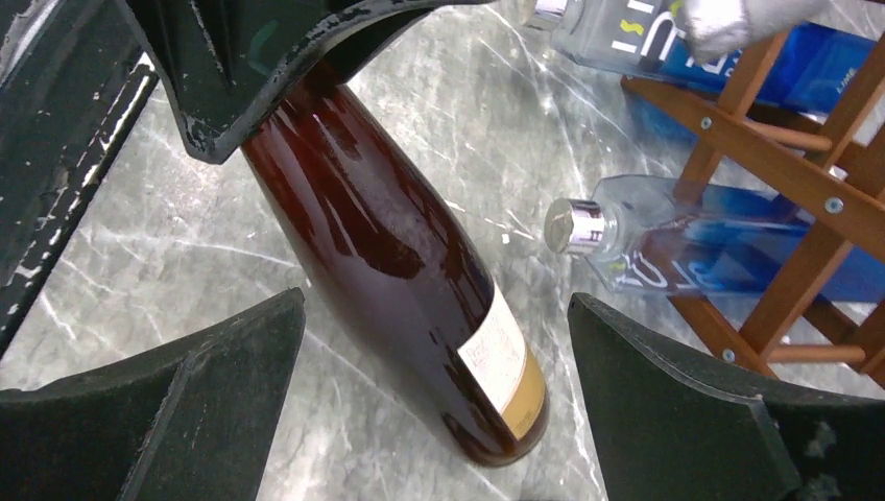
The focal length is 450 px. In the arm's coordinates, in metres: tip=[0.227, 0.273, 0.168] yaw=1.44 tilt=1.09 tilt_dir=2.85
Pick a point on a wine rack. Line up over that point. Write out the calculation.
Wine rack: pixel (750, 133)
Where the gripper would land: (411, 311)
Gap right in the picture ≈ 0.213 m
Gap up in the picture ≈ 0.115 m
Picture right, in the arm's axes = (cos(yaw), sin(yaw)) = (cos(1.44), sin(1.44)) = (0.130, 0.991)
Picture up, in the arm's axes = (-sin(yaw), cos(yaw)) = (-0.991, 0.130)
Move = gap right × picture right + gap up × picture up = 0.213 × (0.130, 0.991) + 0.115 × (-0.991, 0.130) = (-0.086, 0.226) m
New position = tip + move = (0.227, 0.273) + (-0.086, 0.226) = (0.141, 0.499) m
Distance to move = √((-0.086)² + 0.226²) = 0.242 m
Lined up to begin with (within 0.02 m)? 0.242 ≥ 0.02, so no
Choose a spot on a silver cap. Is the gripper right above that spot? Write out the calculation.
Silver cap: pixel (576, 219)
Where the gripper would land: (411, 311)
Gap right in the picture ≈ 0.104 m
Gap up in the picture ≈ 0.057 m
Picture right, in the arm's axes = (cos(yaw), sin(yaw)) = (cos(1.44), sin(1.44)) = (0.130, 0.991)
Picture up, in the arm's axes = (-sin(yaw), cos(yaw)) = (-0.991, 0.130)
Move = gap right × picture right + gap up × picture up = 0.104 × (0.130, 0.991) + 0.057 × (-0.991, 0.130) = (-0.043, 0.110) m
New position = tip + move = (0.227, 0.273) + (-0.043, 0.110) = (0.184, 0.383) m
Distance to move = √((-0.043)² + 0.110²) = 0.118 m
Lined up (within 0.02 m)? 0.118 ≥ 0.02, so no
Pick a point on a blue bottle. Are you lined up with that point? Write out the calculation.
Blue bottle: pixel (665, 245)
Where the gripper would land: (411, 311)
Gap right in the picture ≈ 0.160 m
Gap up in the picture ≈ 0.044 m
Picture right, in the arm's axes = (cos(yaw), sin(yaw)) = (cos(1.44), sin(1.44)) = (0.130, 0.991)
Picture up, in the arm's axes = (-sin(yaw), cos(yaw)) = (-0.991, 0.130)
Move = gap right × picture right + gap up × picture up = 0.160 × (0.130, 0.991) + 0.044 × (-0.991, 0.130) = (-0.023, 0.164) m
New position = tip + move = (0.227, 0.273) + (-0.023, 0.164) = (0.204, 0.437) m
Distance to move = √((-0.023)² + 0.164²) = 0.166 m
Lined up (within 0.02 m)? 0.166 ≥ 0.02, so no
